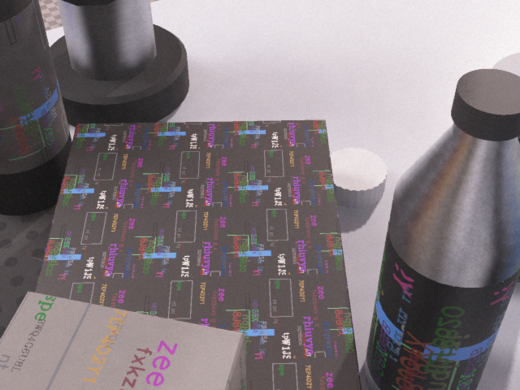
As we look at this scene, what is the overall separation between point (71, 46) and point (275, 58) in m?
0.184

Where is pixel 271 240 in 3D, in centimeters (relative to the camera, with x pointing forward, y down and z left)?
(42.1, 2.6, -0.7)

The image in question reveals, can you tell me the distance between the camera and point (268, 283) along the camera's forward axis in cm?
39.8

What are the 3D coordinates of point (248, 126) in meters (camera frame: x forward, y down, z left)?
(0.493, -0.046, 0.008)

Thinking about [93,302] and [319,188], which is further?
[319,188]

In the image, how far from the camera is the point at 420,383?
38.1cm

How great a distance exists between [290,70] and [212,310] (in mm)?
318

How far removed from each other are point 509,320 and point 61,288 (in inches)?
10.62

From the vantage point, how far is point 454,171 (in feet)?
0.989

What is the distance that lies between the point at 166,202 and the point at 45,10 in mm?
2233

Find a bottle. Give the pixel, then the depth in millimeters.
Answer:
(452, 246), 310 millimeters

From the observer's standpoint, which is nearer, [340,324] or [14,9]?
[340,324]

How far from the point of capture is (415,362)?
37.1 cm

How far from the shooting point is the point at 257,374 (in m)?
0.358

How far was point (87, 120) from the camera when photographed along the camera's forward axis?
22.74 inches

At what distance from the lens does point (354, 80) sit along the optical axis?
2.097 feet

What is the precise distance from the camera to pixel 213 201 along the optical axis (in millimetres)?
443

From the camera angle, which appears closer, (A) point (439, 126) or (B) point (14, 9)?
(B) point (14, 9)
